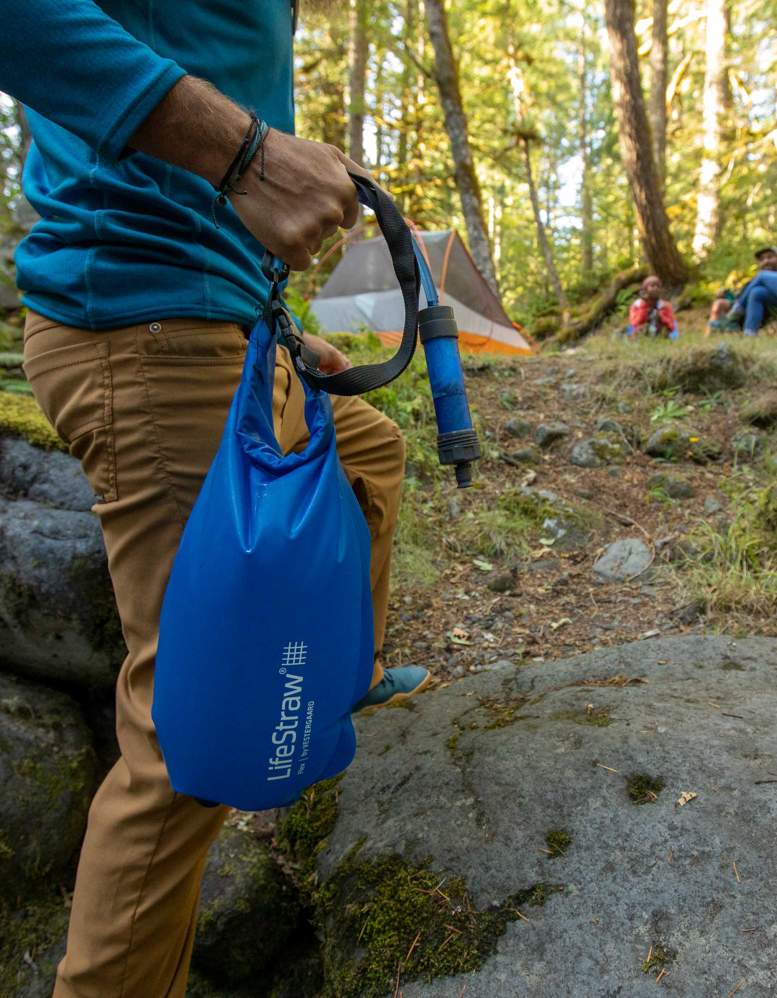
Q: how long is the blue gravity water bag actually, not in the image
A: roughly 44 cm
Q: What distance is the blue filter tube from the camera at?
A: roughly 65 cm
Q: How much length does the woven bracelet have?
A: roughly 8 cm
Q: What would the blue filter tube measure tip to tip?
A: roughly 15 cm
